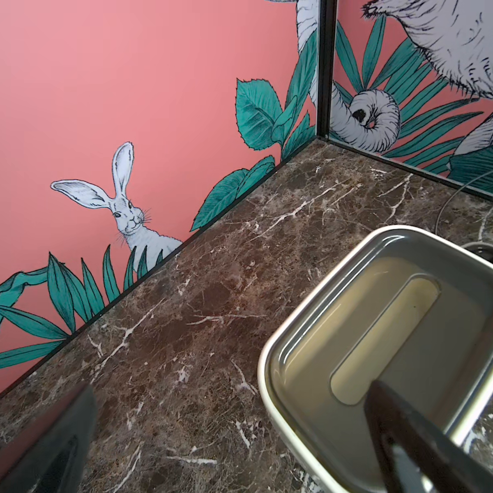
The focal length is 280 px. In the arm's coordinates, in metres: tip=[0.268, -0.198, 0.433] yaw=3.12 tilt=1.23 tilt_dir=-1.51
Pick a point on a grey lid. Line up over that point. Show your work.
Grey lid: pixel (413, 317)
Going straight down, the gripper lands at: (294, 485)
Gap right in the image ≈ 0.117 m
Gap up in the image ≈ 0.073 m
Image right, in the arm's axes = (cos(yaw), sin(yaw)) = (cos(3.12), sin(3.12)) = (-1.000, 0.022)
Image up, in the arm's axes = (-sin(yaw), cos(yaw)) = (-0.022, -1.000)
Move = gap right × image right + gap up × image up = 0.117 × (-1.000, 0.022) + 0.073 × (-0.022, -1.000) = (-0.119, -0.070) m
Goal = tip + move = (0.268, -0.198) + (-0.119, -0.070) = (0.149, -0.268) m
Length of the move = √((-0.119)² + (-0.070)²) = 0.138 m
Lined up to begin with (within 0.02 m)? 0.138 ≥ 0.02, so no
